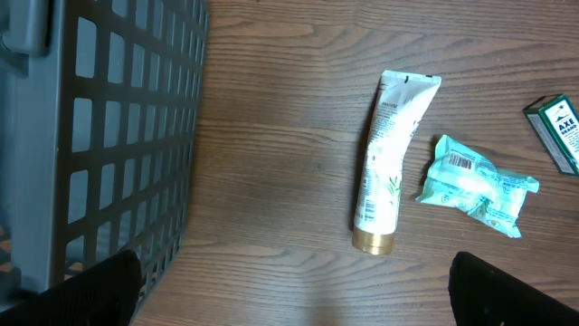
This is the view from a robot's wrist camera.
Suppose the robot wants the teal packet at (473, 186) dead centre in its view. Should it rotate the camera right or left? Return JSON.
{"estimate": "right"}
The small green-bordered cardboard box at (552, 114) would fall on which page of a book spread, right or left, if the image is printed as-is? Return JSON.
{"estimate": "right"}
